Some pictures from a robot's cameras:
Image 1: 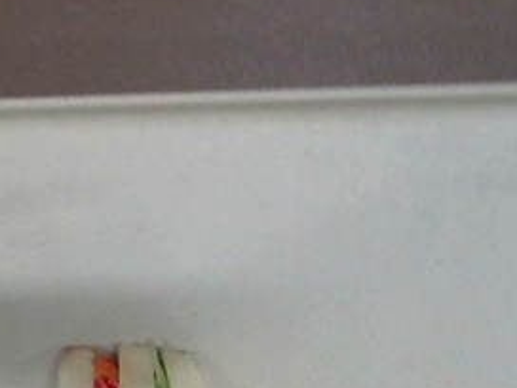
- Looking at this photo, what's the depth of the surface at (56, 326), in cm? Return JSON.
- {"value_cm": 24.8}
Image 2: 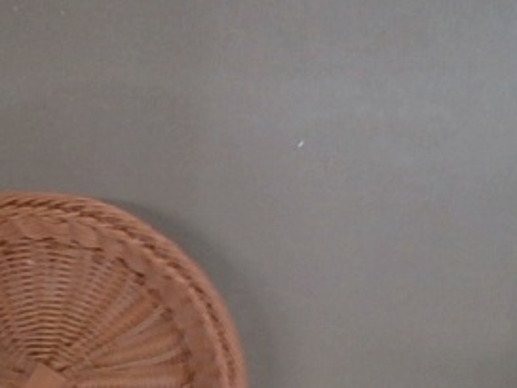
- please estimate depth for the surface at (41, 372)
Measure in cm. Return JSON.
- {"value_cm": 52.2}
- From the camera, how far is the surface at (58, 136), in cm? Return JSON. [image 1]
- {"value_cm": 24.8}
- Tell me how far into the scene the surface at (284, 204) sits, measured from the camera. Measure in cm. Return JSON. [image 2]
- {"value_cm": 55.1}
